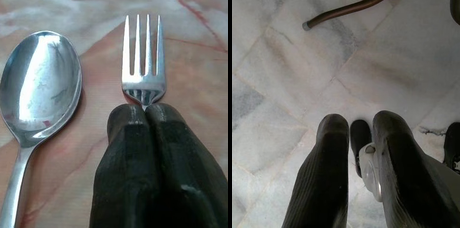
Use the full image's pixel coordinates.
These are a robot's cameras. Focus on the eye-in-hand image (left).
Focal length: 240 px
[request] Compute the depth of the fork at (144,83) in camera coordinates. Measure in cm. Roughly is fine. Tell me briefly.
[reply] That's 13 cm.
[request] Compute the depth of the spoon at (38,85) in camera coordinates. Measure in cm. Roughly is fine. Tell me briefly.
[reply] That's 11 cm.
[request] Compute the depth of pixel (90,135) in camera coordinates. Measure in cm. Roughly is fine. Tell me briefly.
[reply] That's 11 cm.
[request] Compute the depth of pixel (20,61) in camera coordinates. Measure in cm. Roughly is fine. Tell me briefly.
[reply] That's 12 cm.
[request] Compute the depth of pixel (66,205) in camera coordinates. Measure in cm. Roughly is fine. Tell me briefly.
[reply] That's 9 cm.
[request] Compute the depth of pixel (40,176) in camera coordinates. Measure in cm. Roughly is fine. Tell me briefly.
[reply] That's 10 cm.
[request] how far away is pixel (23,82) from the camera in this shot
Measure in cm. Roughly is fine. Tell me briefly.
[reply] 11 cm or so.
